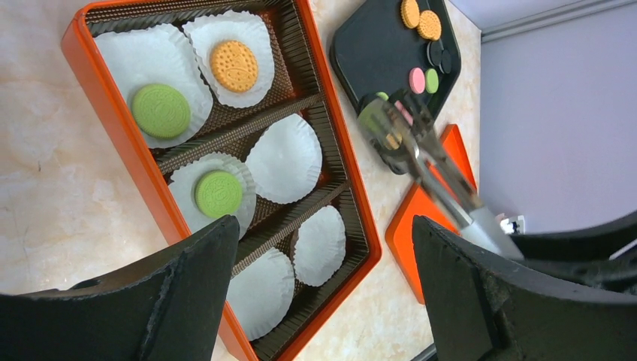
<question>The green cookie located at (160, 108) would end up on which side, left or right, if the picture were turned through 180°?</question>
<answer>right</answer>
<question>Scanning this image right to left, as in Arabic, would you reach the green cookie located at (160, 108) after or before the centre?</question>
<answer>after</answer>
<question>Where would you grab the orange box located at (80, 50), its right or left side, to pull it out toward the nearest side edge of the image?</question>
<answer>left</answer>
